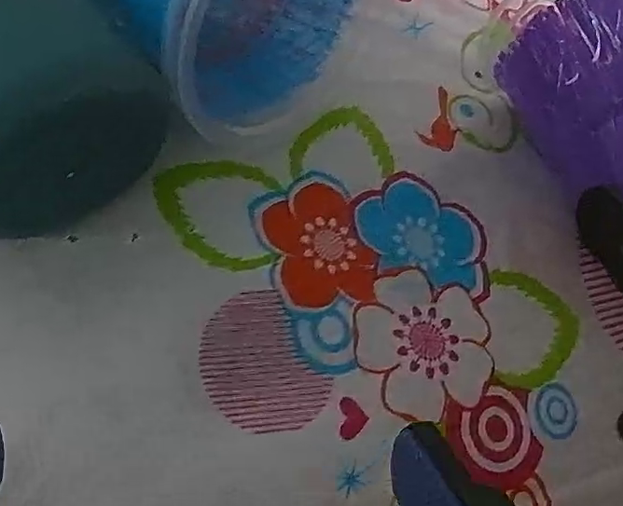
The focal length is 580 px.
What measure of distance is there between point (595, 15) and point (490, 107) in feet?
0.212

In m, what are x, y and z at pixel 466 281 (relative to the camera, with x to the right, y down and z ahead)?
(0.046, 0.008, 0.166)

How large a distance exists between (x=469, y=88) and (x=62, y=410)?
0.177 meters

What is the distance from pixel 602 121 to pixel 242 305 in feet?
0.381

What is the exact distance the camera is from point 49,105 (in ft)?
0.369

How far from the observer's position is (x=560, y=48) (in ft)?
0.499

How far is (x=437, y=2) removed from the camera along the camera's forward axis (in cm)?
23.1

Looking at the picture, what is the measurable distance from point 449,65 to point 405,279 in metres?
0.097

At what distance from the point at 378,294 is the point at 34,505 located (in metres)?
0.105

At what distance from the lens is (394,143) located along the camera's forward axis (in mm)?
186

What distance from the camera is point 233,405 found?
13.7cm

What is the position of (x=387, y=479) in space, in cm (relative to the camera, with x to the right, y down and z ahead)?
(2.1, 5.6, 13.5)

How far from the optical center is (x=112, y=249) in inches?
5.91

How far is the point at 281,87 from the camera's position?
18.5 centimetres

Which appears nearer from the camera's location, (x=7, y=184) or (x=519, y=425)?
(x=7, y=184)

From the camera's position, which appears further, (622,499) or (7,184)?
(622,499)

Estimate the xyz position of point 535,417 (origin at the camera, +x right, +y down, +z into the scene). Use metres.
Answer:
(0.065, 0.045, 0.150)

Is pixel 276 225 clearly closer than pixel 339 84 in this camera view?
Yes

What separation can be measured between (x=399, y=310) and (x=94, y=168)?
90 millimetres

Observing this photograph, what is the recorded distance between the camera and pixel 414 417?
0.472 ft

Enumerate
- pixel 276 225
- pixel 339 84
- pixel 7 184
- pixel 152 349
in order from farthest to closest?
pixel 339 84, pixel 276 225, pixel 152 349, pixel 7 184

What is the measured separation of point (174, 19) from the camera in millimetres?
121

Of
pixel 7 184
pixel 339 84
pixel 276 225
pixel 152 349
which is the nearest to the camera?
pixel 7 184
